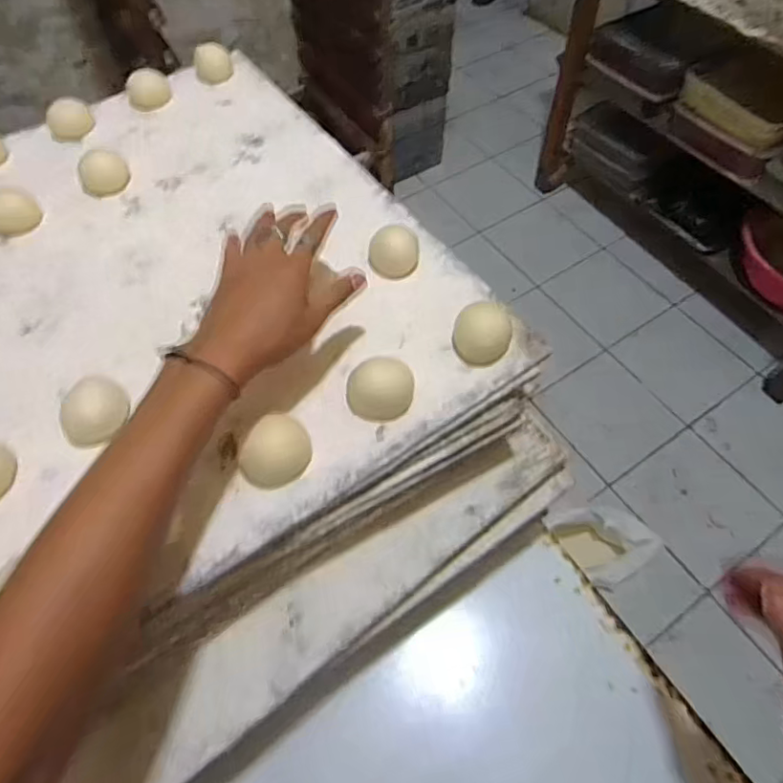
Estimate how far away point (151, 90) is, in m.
0.653
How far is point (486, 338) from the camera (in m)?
0.428
